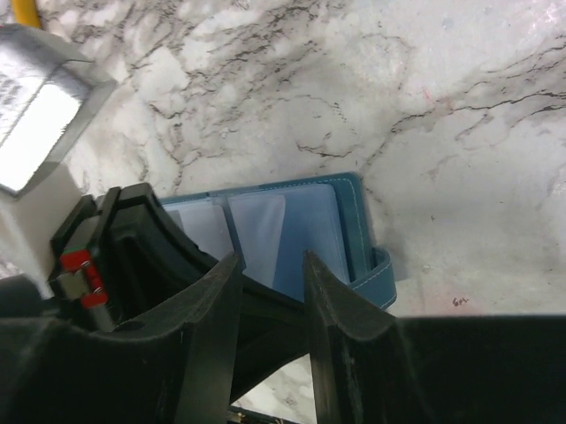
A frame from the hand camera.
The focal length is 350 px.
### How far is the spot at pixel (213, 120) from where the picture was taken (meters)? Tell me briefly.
About 0.208 m from the camera.

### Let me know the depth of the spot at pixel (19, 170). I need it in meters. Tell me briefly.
0.095 m or so.

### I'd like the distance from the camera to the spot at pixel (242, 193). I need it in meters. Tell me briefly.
Approximately 0.209 m.

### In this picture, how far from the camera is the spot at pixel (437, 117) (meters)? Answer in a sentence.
I'd estimate 0.149 m.

